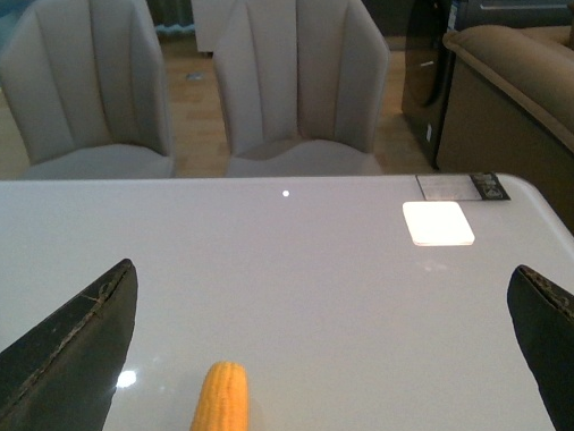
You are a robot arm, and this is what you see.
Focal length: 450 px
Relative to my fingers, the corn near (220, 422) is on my left.
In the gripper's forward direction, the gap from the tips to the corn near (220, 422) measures 13.6cm.
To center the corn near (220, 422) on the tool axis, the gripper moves 6.0cm left and 27.9cm down.
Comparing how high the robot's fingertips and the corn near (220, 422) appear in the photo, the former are higher.
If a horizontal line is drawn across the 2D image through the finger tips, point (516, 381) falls below it.
